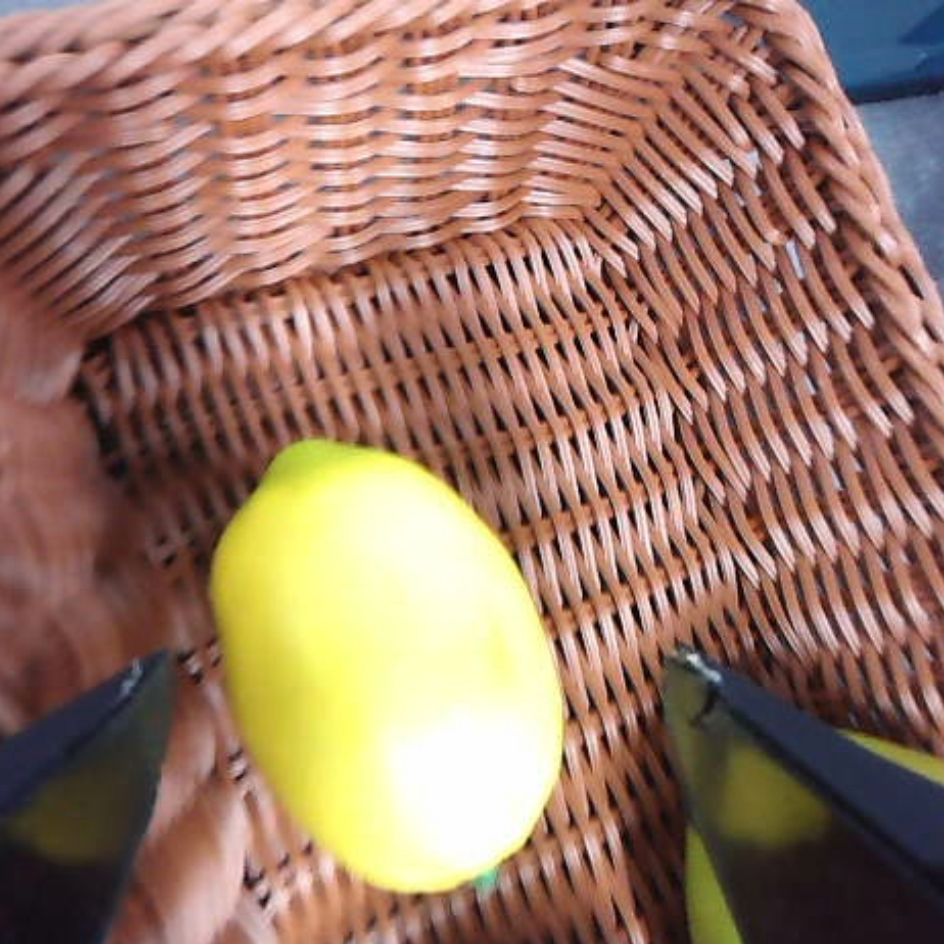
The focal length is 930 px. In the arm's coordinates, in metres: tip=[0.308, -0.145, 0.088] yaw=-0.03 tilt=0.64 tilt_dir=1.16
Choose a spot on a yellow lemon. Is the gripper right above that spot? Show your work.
Yellow lemon: at (389, 663)
Where the gripper would land: (397, 682)
Offset right in the picture ≈ -0.001 m
Offset up in the picture ≈ 0.003 m
Picture right, in the arm's axes = (cos(yaw), sin(yaw)) = (cos(-0.03), sin(-0.03)) = (1.000, -0.030)
Picture up, in the arm's axes = (-sin(yaw), cos(yaw)) = (0.030, 1.000)
Move = offset right × picture right + offset up × picture up = -0.001 × (1.000, -0.030) + 0.003 × (0.030, 1.000) = (-0.001, 0.003) m
New position = tip + move = (0.308, -0.145) + (-0.001, 0.003) = (0.307, -0.142) m
Distance to move = √((-0.001)² + 0.003²) = 0.003 m
Lined up (within 0.02 m)? 0.003 < 0.02, so yes
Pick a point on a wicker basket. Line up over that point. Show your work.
Wicker basket: at (611, 307)
Where the gripper would land: (397, 682)
Offset right in the picture ≈ 0.068 m
Offset up in the picture ≈ 0.094 m
Picture right, in the arm's axes = (cos(yaw), sin(yaw)) = (cos(-0.03), sin(-0.03)) = (1.000, -0.030)
Picture up, in the arm's axes = (-sin(yaw), cos(yaw)) = (0.030, 1.000)
Move = offset right × picture right + offset up × picture up = 0.068 × (1.000, -0.030) + 0.094 × (0.030, 1.000) = (0.071, 0.092) m
New position = tip + move = (0.308, -0.145) + (0.071, 0.092) = (0.379, -0.053) m
Distance to move = √(0.071² + 0.092²) = 0.116 m
Lined up already (within 0.02 m)? 0.116 ≥ 0.02, so no
